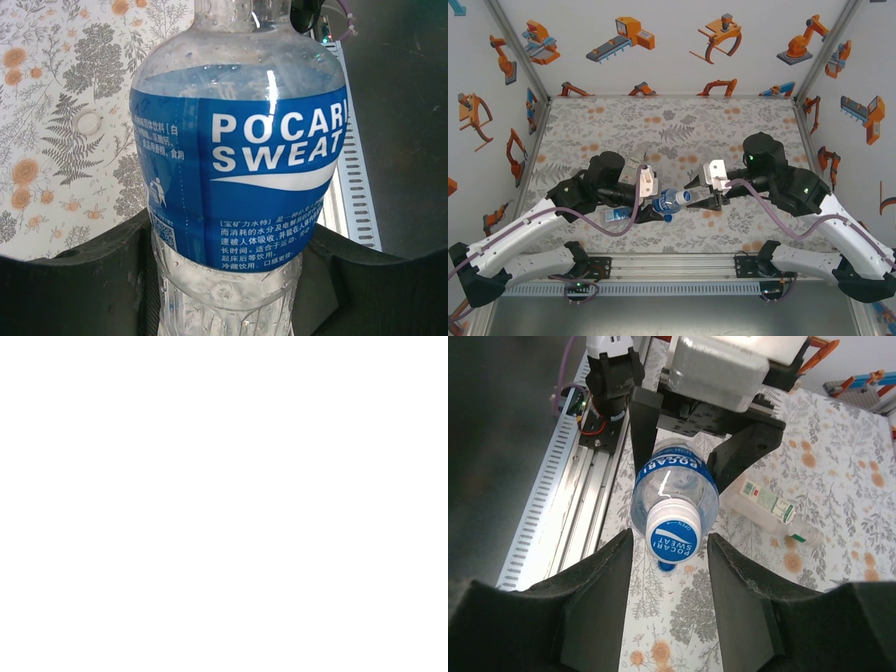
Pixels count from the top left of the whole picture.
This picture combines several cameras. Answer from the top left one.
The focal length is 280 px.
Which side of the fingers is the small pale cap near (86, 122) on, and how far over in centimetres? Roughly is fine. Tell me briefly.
It comes to 22cm to the left.
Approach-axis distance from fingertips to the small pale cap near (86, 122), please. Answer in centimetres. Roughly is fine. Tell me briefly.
Approximately 25cm.
